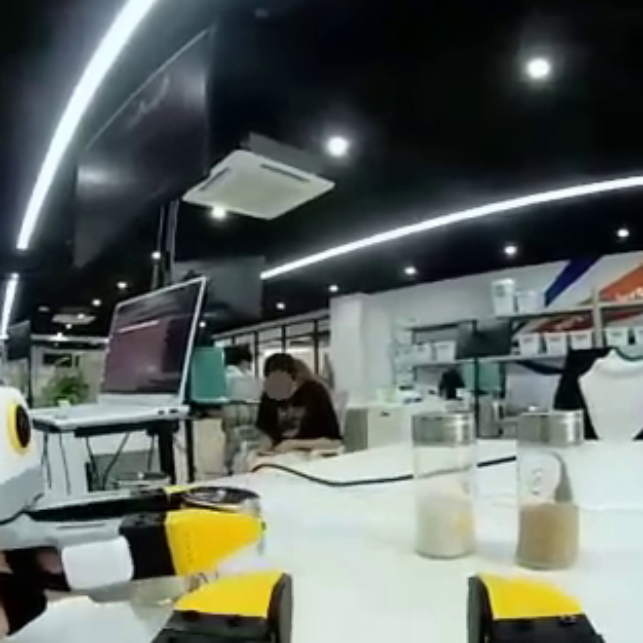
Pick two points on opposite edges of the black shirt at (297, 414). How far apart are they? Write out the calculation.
Real span ≈ 27.2 cm
Endpoints: (296, 390), (299, 439)
Span in pixels = √((299 - 296)² + (439 - 390)²) = 49 px
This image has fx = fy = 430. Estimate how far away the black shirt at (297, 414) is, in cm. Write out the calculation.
Distance = focal length · real span / span in pixels = 430 · 27.2 / 49 = 238.7 cm
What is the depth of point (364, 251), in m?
5.57
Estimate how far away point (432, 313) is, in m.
5.78
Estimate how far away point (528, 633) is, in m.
0.07
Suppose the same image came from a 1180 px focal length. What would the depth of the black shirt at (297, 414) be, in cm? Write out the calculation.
Distance = focal length · real span / span in pixels = 1180 · 27.2 / 49 = 655.0 cm
